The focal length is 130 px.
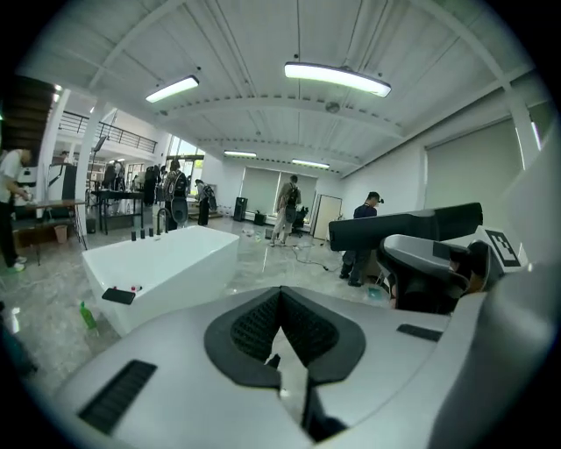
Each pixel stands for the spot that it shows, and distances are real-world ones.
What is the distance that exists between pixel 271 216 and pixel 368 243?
487.8cm

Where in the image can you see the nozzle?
(403, 229)

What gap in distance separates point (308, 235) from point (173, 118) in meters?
5.37

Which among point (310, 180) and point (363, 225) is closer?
point (363, 225)

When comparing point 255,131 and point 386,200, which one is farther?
point 255,131

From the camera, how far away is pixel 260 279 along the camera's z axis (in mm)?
1750

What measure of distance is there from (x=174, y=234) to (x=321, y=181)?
15.657 ft

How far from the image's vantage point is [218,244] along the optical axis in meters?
1.26

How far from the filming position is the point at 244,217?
16.698 feet

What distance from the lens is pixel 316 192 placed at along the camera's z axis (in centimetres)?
485.1

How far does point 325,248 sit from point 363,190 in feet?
6.53

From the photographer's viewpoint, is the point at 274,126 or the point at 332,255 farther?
the point at 332,255

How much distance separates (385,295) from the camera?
1.62 metres

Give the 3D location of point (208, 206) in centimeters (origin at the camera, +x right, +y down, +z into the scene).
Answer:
(-193.5, -43.3, 335.5)

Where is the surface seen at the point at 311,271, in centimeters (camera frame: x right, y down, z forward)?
(57.6, 87.1, 223.1)

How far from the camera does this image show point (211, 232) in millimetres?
1544

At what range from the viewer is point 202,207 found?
127.86 inches

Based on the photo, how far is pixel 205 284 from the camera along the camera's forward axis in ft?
3.27
